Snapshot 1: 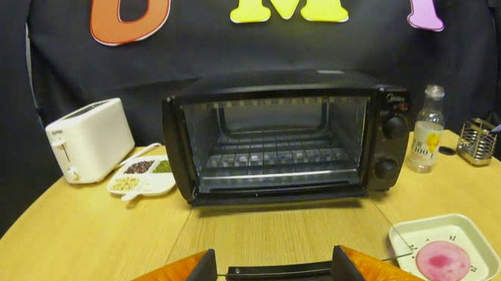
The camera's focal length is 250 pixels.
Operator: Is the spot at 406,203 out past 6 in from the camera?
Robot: Yes
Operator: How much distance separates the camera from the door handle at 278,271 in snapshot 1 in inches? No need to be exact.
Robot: 8 in
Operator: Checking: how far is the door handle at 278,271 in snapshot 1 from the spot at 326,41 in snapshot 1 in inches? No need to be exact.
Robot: 26 in
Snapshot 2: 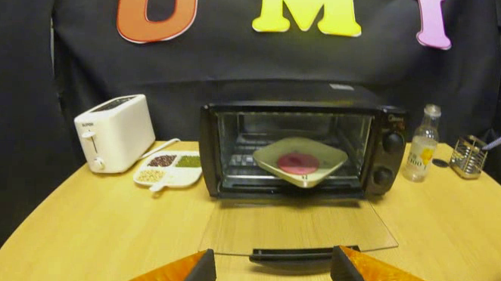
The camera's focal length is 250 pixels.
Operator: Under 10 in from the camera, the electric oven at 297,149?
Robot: No
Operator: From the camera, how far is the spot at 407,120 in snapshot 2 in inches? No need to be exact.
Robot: 13 in
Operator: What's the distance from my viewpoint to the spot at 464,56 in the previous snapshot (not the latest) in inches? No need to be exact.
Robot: 23 in
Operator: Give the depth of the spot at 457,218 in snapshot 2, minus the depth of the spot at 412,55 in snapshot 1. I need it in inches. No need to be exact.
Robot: -12 in
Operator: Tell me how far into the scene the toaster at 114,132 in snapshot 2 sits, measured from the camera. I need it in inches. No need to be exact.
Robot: 19 in
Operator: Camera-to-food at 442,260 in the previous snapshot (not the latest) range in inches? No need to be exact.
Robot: 8 in
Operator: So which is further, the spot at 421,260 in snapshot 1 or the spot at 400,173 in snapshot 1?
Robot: The spot at 400,173 in snapshot 1
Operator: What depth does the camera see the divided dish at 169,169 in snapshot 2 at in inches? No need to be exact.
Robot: 20 in
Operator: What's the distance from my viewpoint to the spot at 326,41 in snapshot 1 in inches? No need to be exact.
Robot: 24 in
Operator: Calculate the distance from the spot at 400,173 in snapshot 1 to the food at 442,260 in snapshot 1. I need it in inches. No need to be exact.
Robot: 9 in
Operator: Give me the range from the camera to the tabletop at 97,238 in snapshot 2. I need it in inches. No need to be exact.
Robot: 13 in
